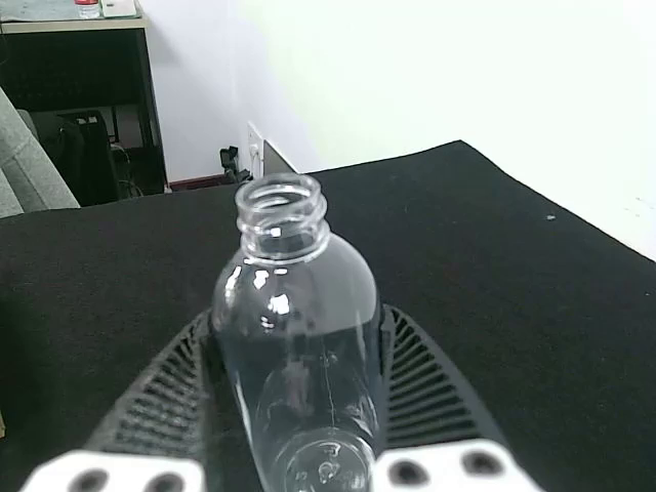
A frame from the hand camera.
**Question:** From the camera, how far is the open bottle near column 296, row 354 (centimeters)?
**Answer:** 11.1 cm

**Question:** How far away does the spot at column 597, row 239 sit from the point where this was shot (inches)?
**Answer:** 16.2 in

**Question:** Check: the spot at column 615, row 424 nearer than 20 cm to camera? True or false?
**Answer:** False

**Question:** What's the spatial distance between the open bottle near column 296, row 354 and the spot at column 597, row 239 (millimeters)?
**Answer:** 392 mm

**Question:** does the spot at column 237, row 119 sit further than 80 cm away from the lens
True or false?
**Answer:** True

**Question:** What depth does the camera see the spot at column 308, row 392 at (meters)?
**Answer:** 0.116 m

